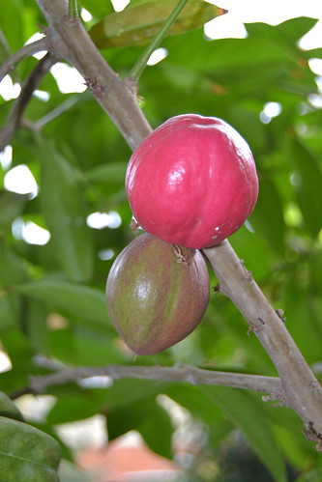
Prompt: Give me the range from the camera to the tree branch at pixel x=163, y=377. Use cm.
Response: 53.4

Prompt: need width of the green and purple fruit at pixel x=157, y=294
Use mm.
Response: 47

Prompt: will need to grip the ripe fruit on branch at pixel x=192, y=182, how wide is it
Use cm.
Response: 5.7

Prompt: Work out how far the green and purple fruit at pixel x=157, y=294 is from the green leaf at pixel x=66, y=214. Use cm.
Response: 27.8

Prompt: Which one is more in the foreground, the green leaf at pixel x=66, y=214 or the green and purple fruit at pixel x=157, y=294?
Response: green and purple fruit

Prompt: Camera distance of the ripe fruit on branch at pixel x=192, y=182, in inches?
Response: 16.8

